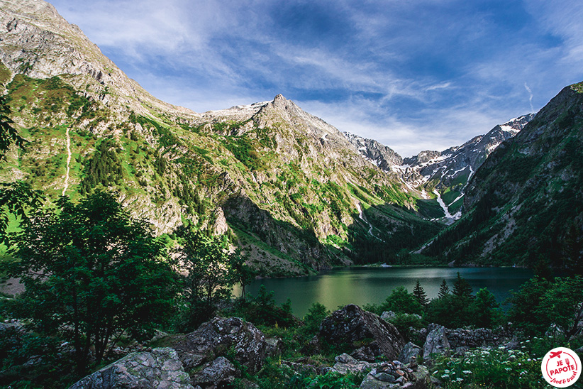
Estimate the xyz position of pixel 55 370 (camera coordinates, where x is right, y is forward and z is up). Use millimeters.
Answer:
(-10223, 10750, -7640)

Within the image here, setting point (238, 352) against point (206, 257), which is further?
point (206, 257)

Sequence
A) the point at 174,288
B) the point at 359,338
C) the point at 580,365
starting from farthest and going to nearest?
1. the point at 359,338
2. the point at 174,288
3. the point at 580,365

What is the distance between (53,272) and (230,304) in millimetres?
31385

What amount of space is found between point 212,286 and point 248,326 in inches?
903

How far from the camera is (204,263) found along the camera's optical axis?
34.7 metres

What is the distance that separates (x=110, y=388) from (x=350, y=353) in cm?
1792

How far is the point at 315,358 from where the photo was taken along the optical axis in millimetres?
17609

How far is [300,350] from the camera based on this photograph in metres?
21.5

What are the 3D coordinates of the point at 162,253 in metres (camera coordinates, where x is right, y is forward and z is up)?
(-7.49, 14.44, -3.45)

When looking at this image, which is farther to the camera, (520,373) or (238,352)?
(238,352)

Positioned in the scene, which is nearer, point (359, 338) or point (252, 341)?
point (252, 341)

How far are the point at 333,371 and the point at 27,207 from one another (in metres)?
14.0

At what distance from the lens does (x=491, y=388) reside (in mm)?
8555

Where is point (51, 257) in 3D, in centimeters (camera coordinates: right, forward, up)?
(-1124, 1161, -294)

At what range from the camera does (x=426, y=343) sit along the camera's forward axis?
22.3 metres

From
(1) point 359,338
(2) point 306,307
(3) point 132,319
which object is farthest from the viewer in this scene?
(2) point 306,307

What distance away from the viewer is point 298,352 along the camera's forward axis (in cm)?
2062

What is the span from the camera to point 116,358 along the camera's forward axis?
41.4 feet

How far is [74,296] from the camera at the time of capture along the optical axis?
10.2 m

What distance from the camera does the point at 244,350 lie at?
43.0ft

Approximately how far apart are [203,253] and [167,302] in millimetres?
25129

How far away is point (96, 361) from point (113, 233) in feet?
19.3
